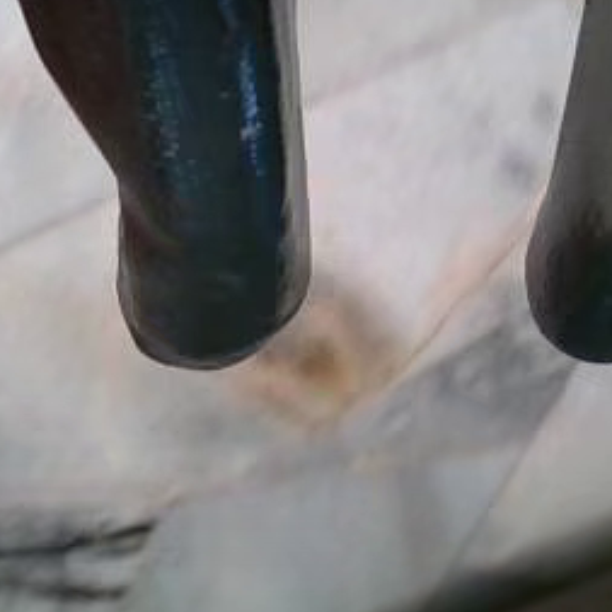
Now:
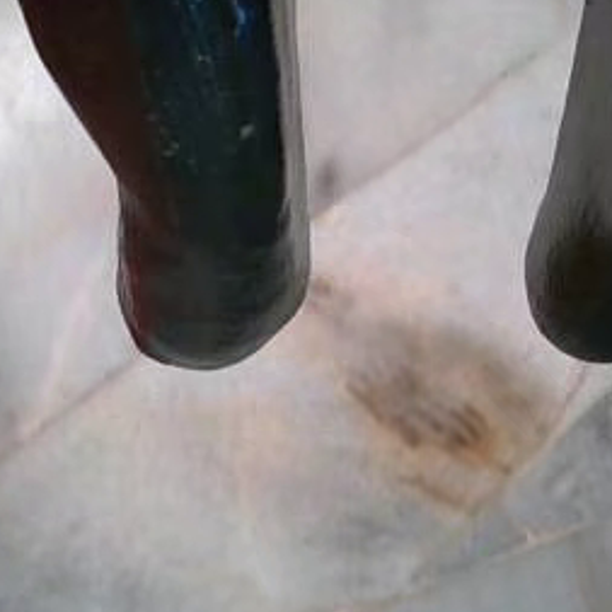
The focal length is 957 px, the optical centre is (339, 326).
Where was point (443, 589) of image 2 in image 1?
[272, 488]
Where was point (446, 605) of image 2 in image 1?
[272, 502]
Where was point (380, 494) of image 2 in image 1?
[229, 400]
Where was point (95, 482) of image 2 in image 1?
out of view
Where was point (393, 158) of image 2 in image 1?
hidden
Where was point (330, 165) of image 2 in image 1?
hidden
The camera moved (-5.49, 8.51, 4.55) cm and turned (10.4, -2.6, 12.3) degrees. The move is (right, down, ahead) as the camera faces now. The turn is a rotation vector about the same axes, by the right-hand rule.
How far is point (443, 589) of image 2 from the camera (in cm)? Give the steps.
Match in image 1: (272, 488)
Lens distortion: small
Without the rotation = (272, 488) rotated by (-10.4, 2.6, -12.3) degrees = (370, 679)
Parallax in y = 679 - 589 = 90 px
Pixels from centre = 679 - 326 = 353 px
Depth = (focal length · move down - pixels from centre · move ahead) / parallax = (957 · 8.51 - 353 · 4.55) / 90 = (8144.07 - 1606.15) / 90 = 6537.92 / 90 = 72.6 cm
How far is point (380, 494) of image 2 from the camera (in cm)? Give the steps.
Match in image 1: (229, 400)
Lens distortion: small
Without the rotation = (229, 400) rotated by (-10.4, 2.6, -12.3) degrees = (307, 595)
Parallax in y = 595 - 494 = 101 px
Pixels from centre = 595 - 326 = 269 px
Depth = (focal length · move down - pixels from centre · move ahead) / parallax = (957 · 8.51 - 269 · 4.55) / 101 = (8144.07 - 1223.95) / 101 = 6920.12 / 101 = 68.5 cm
